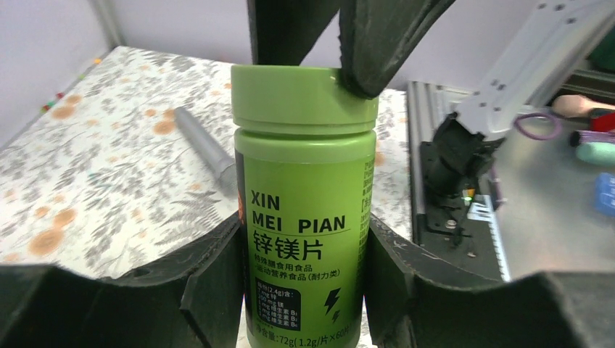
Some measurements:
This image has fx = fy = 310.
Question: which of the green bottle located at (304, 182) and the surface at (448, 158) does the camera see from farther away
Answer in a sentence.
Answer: Between the green bottle located at (304, 182) and the surface at (448, 158), the one lying at greater depth is the surface at (448, 158).

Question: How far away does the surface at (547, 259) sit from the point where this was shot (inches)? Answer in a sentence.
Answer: The distance from the camera to the surface at (547, 259) is 19.0 in.

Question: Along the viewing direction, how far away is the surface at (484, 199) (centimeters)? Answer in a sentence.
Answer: In this image, the depth of the surface at (484, 199) is roughly 54.1 cm.

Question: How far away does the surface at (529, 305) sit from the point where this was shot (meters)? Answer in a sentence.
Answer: Relative to the camera, the surface at (529, 305) sits at a depth of 0.037 m.

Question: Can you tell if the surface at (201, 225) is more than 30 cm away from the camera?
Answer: Yes.

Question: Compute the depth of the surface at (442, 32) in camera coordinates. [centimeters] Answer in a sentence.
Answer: The estimated depth of the surface at (442, 32) from the camera is 66.2 cm.

